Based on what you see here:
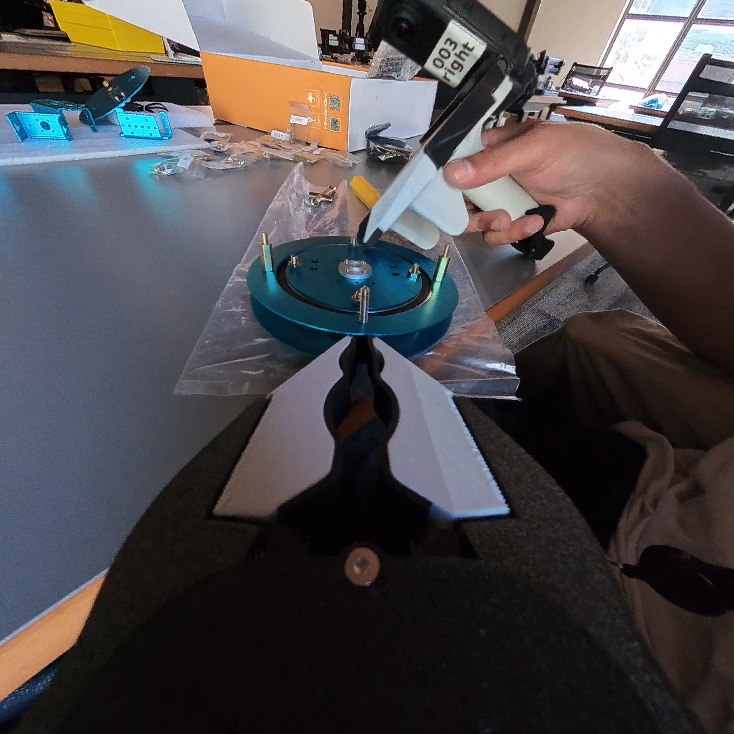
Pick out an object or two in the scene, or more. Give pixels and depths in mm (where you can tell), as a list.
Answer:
- round blue metal disc [317,317]: 142 mm
- yellow-handled screwdriver [363,190]: 335 mm
- clear plastic bag [246,357]

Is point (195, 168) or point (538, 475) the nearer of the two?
point (538, 475)

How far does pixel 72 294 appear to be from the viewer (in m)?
0.183

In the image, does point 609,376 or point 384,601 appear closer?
point 384,601

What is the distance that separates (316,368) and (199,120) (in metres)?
0.562

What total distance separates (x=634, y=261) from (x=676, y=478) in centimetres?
17.8

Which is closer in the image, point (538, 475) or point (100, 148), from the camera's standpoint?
point (538, 475)

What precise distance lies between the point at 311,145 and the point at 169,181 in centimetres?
22.6

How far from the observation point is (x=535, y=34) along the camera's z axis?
4316 millimetres

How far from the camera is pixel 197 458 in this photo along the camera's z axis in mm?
75

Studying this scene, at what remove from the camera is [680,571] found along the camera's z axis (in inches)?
6.93

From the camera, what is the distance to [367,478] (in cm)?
13.4

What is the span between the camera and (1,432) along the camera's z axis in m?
0.122

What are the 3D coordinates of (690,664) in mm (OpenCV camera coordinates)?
(158, 145, 150)

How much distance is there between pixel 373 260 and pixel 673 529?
0.856 feet

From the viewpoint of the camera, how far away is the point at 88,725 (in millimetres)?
37

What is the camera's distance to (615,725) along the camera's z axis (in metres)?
0.037

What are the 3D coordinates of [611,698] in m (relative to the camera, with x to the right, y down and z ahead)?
(0.031, 0.042, 0.039)
